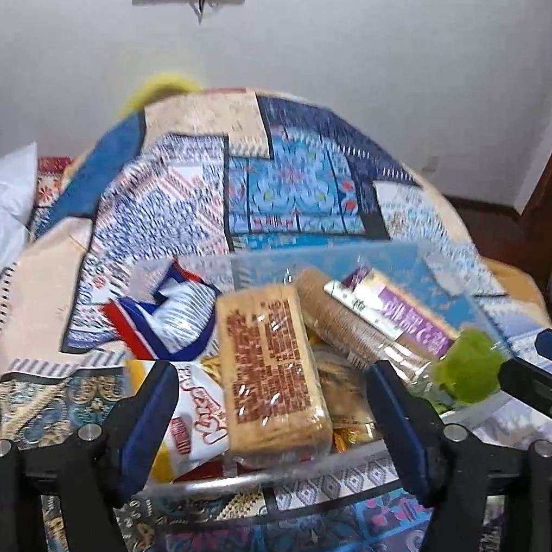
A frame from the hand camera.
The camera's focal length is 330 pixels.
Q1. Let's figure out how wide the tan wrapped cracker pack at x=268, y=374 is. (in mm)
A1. 39 millimeters.

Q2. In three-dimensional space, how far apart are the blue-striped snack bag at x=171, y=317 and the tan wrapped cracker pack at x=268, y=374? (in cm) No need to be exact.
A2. 8 centimeters.

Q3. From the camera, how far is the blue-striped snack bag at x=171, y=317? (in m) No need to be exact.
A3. 0.18 meters.

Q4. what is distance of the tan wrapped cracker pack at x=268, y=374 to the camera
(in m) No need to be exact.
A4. 0.12 meters.

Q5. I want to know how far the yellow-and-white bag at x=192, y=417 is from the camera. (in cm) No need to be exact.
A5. 15 centimeters.

